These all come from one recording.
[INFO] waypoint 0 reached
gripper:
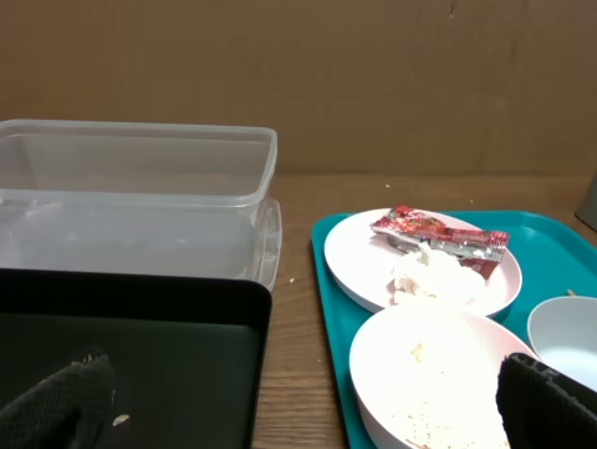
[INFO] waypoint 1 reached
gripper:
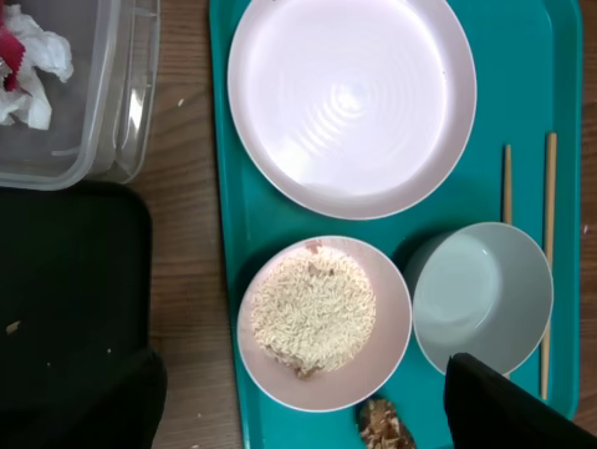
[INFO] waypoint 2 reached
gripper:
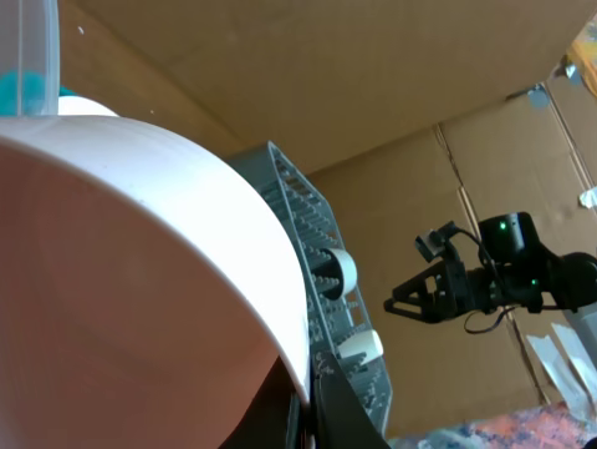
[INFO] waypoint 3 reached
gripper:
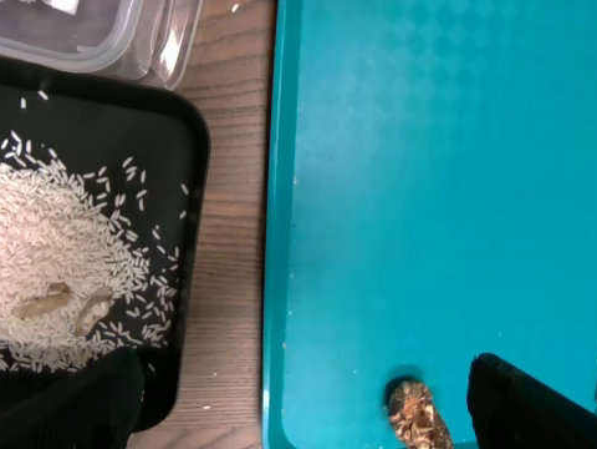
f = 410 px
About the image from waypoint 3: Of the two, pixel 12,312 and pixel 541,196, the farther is pixel 541,196.
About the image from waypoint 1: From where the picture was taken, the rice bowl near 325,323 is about 29.9 cm away.
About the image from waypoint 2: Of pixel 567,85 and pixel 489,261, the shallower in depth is pixel 489,261.
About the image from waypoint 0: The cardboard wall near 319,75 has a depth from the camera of 54.7 cm.
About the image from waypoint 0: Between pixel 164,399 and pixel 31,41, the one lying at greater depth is pixel 31,41.
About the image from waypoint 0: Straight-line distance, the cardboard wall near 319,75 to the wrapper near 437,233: 27.8 cm.
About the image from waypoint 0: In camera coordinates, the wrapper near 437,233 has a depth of 40.4 cm.
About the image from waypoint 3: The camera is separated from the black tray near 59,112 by 22.3 cm.
